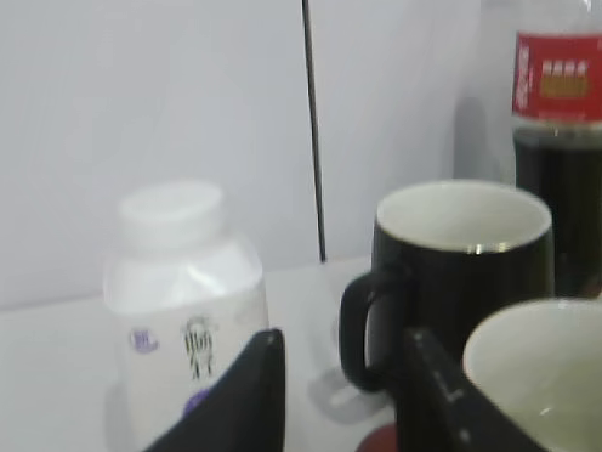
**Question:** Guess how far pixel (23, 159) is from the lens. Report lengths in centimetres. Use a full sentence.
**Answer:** From where the picture was taken, pixel (23, 159) is about 37.6 cm away.

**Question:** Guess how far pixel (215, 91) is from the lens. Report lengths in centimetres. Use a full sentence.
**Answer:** From where the picture was taken, pixel (215, 91) is about 38.0 cm away.

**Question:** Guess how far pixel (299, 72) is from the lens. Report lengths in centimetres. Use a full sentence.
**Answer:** From where the picture was taken, pixel (299, 72) is about 38.4 cm away.

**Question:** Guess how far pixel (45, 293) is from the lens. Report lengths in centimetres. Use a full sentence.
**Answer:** From where the picture was taken, pixel (45, 293) is about 40.9 cm away.

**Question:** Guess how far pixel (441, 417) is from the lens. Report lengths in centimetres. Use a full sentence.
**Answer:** From where the picture was taken, pixel (441, 417) is about 8.5 cm away.

